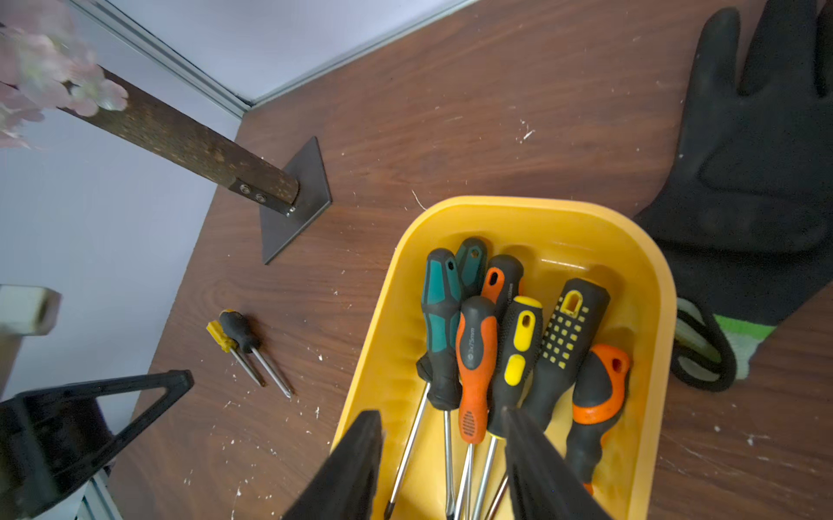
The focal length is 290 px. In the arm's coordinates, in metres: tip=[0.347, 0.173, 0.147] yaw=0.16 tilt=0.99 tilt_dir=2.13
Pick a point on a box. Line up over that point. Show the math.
Box: pixel (540, 206)
Going straight down, the gripper lands at: (537, 414)
Gap right in the picture ≈ 0.032 m
Gap up in the picture ≈ 0.103 m
Picture right, in the arm's axes = (cos(yaw), sin(yaw)) = (cos(0.16), sin(0.16)) = (0.987, 0.159)
Picture up, in the arm's axes = (-sin(yaw), cos(yaw)) = (-0.159, 0.987)
Move = gap right · picture right + gap up · picture up = 0.032 · (0.987, 0.159) + 0.103 · (-0.159, 0.987) = (0.015, 0.107) m
Goal = tip + move = (0.347, 0.173) + (0.015, 0.107) = (0.362, 0.280) m
Distance to move = √(0.015² + 0.107²) = 0.108 m
Already lined up (within 0.02 m)? 0.108 ≥ 0.02, so no
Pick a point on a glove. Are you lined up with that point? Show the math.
Glove: pixel (756, 158)
Going straight down, the gripper lands at: (537, 414)
Gap right in the picture ≈ 0.143 m
Gap up in the picture ≈ 0.127 m
Picture right, in the arm's axes = (cos(yaw), sin(yaw)) = (cos(0.16), sin(0.16)) = (0.987, 0.159)
Picture up, in the arm's axes = (-sin(yaw), cos(yaw)) = (-0.159, 0.987)
Move = gap right · picture right + gap up · picture up = 0.143 · (0.987, 0.159) + 0.127 · (-0.159, 0.987) = (0.121, 0.148) m
Goal = tip + move = (0.347, 0.173) + (0.121, 0.148) = (0.468, 0.321) m
Distance to move = √(0.121² + 0.148²) = 0.191 m
Lined up (within 0.02 m)? 0.191 ≥ 0.02, so no
